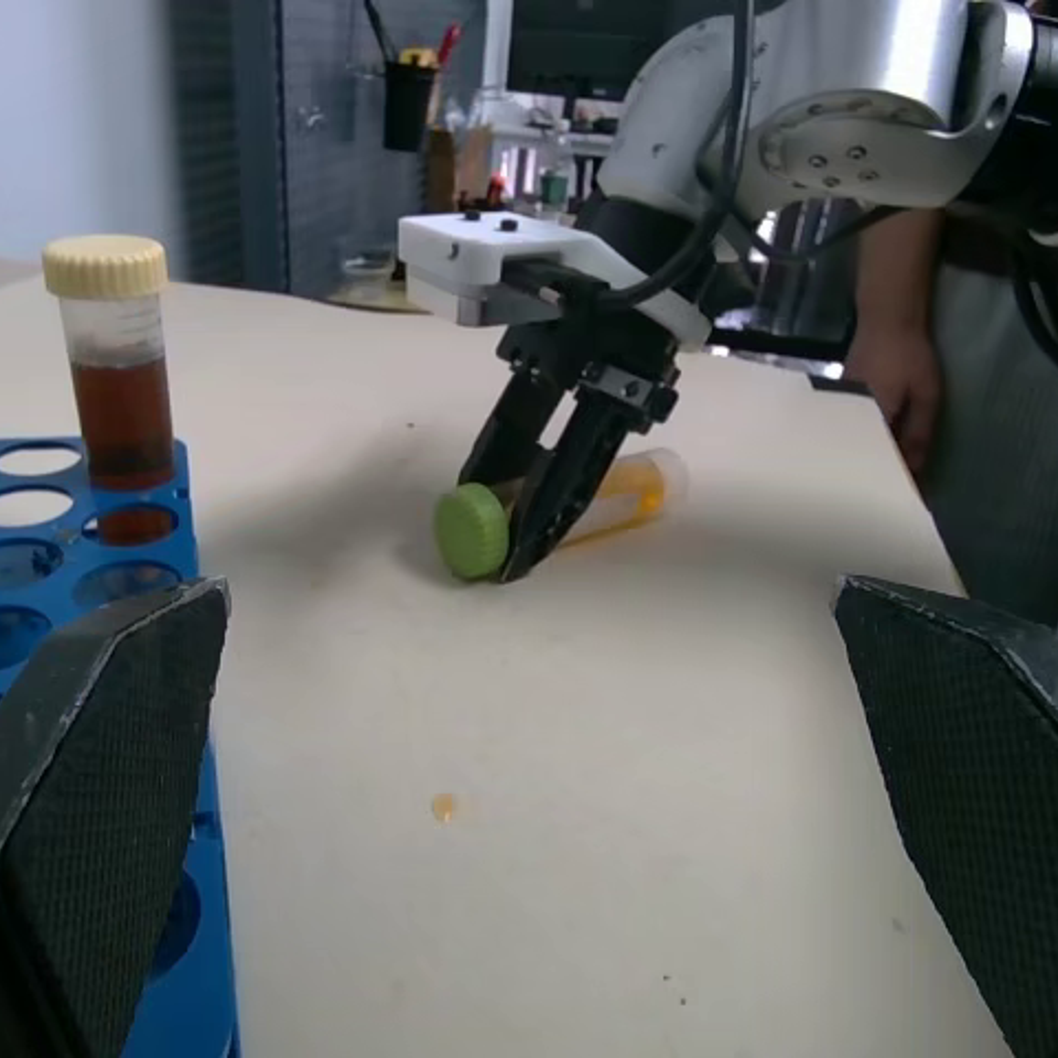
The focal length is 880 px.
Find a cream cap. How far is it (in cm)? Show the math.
Position in the image: (87, 265)
Edge pixels: (45, 267), (166, 267)
Apparent size = 166 - 45 = 121 px
Real size ≈ 3.3 cm
Depth = focal length × real size / apparent size = 880 × 3.3 / 121 = 24.0 cm
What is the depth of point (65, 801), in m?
0.063
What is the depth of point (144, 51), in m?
1.070
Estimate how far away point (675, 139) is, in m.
0.289
